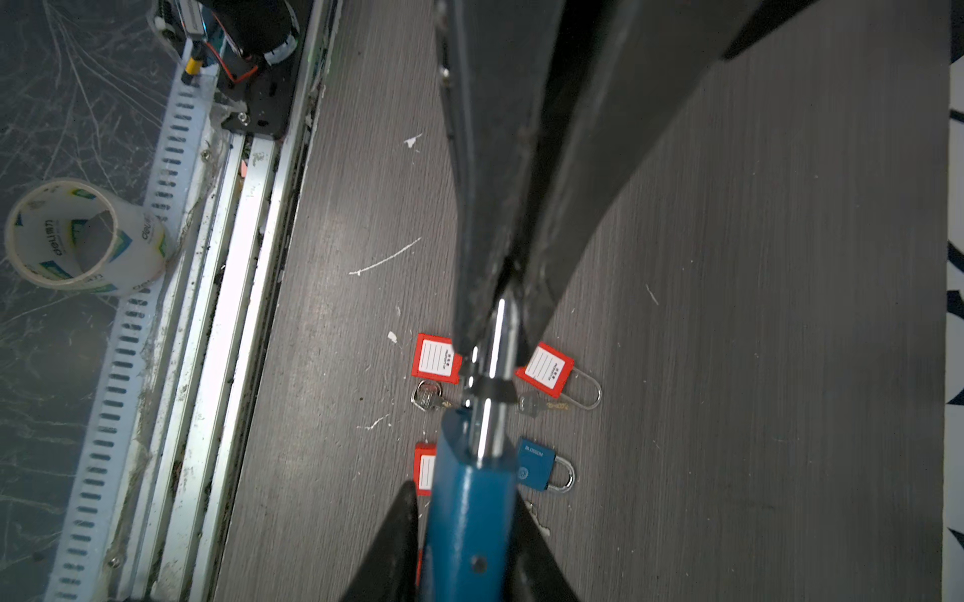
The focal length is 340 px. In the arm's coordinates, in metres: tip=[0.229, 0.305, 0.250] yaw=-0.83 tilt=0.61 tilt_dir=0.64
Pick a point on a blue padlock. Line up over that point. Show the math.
Blue padlock: pixel (537, 458)
Spot straight below the gripper: (459, 496)
Offset right in the image ~ 0.090 m
Offset up in the image ~ -0.055 m (measured parallel to the ground, though from here the point appears above the landing spot)
Image right, in the arm's axes = (cos(yaw), sin(yaw)) = (cos(-0.83), sin(-0.83)) = (0.675, -0.738)
Image up, in the arm's axes = (-sin(yaw), cos(yaw)) = (0.738, 0.675)
Move = offset right * image right + offset up * image up = 0.090 * (0.675, -0.738) + (-0.055) * (0.738, 0.675) = (0.020, -0.104) m
New position = tip + move = (0.229, 0.305) + (0.020, -0.104) = (0.249, 0.201) m
Distance to move = sqrt(0.020**2 + (-0.104)**2) = 0.106 m
Lined up before the move (within 0.02 m)? 0.106 >= 0.02, so no
